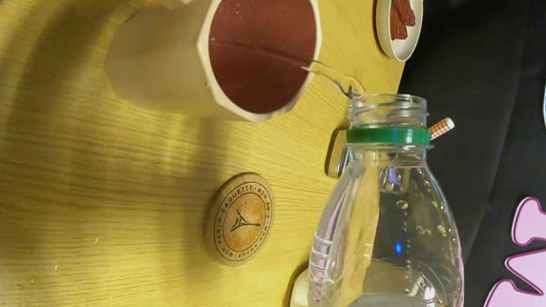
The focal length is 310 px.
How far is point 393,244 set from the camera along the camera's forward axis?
90mm

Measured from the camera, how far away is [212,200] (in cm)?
26.1

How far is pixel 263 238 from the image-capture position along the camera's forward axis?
0.991 ft

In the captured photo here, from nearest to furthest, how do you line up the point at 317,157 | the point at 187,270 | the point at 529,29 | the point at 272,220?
the point at 187,270 < the point at 272,220 < the point at 317,157 < the point at 529,29

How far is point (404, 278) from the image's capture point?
3.40 inches

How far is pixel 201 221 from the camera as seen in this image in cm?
25.2

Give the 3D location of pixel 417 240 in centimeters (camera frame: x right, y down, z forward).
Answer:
(4.5, 3.2, 8.8)

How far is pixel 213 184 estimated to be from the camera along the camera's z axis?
26.4 cm

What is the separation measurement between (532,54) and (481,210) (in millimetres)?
454

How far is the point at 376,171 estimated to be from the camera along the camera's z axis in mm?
99

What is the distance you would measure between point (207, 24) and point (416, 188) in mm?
101

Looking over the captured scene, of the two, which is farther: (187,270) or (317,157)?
(317,157)

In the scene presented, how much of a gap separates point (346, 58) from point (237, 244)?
327 mm

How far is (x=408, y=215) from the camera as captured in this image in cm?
9.1

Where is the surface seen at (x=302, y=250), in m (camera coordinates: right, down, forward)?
(0.031, 0.132, 0.359)

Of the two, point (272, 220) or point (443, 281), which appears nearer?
point (443, 281)

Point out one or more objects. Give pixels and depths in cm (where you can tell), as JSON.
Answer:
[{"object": "round wooden coaster", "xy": [240, 217], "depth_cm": 27.8}, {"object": "beige faceted cup", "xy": [219, 46]}, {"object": "yellow wooden table", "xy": [56, 222]}, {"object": "small white dish", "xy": [400, 14], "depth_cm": 51.4}, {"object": "clear plastic bottle", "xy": [386, 260]}]

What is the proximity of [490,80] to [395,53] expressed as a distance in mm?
247
